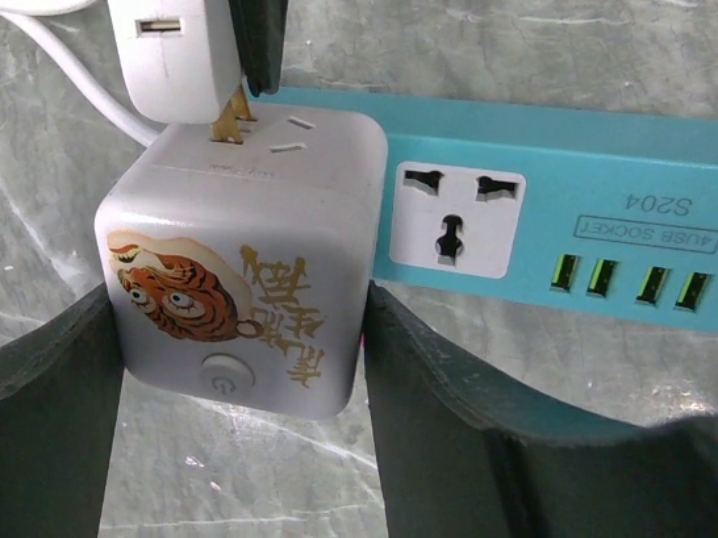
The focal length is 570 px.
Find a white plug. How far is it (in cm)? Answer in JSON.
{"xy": [236, 225], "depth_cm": 10.9}
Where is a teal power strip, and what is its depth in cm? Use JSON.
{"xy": [664, 203], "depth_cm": 14.0}
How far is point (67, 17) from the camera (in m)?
0.236
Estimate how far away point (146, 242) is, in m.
0.115
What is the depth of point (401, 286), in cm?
20.2
